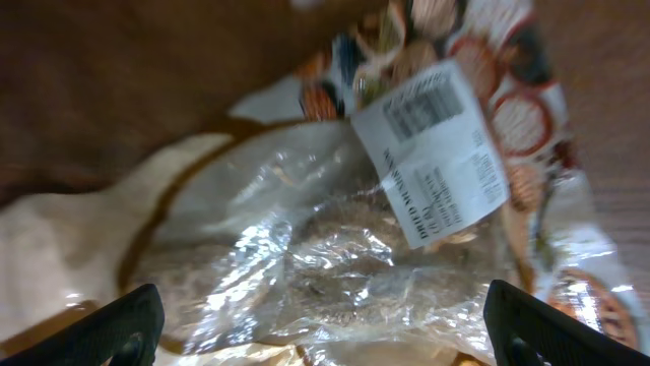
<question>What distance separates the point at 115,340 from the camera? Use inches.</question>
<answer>3.0</answer>
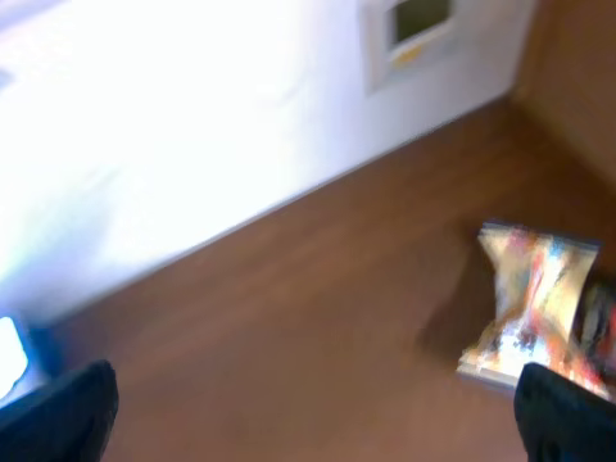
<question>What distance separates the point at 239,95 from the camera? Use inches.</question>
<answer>18.3</answer>
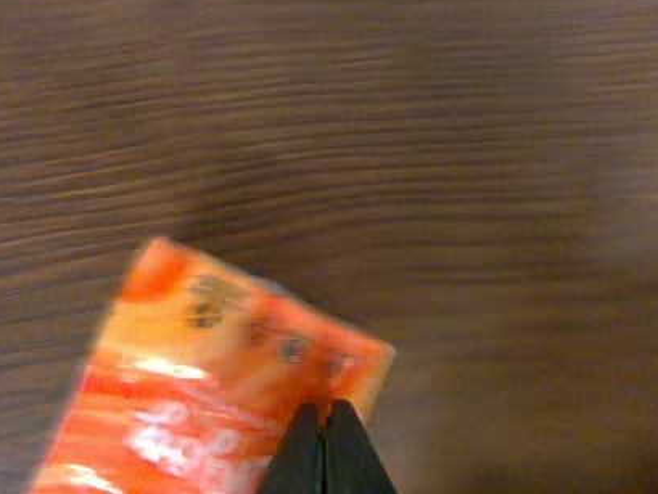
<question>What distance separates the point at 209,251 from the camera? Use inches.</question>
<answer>5.0</answer>
